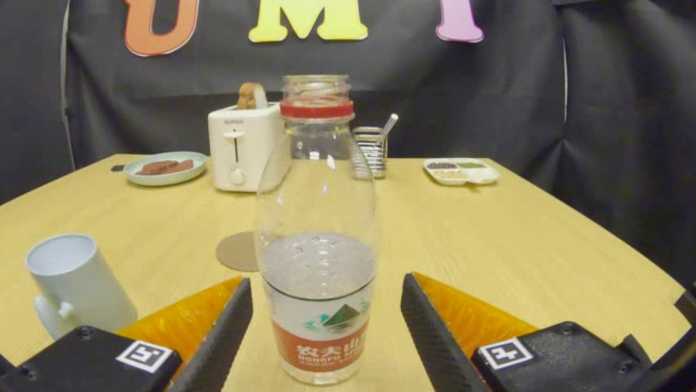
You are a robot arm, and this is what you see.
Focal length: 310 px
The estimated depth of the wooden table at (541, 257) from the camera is 33 cm.
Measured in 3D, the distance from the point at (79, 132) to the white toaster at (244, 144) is 88 cm.
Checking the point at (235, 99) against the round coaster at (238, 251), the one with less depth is the round coaster at (238, 251).
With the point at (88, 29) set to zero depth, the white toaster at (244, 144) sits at -18 cm.
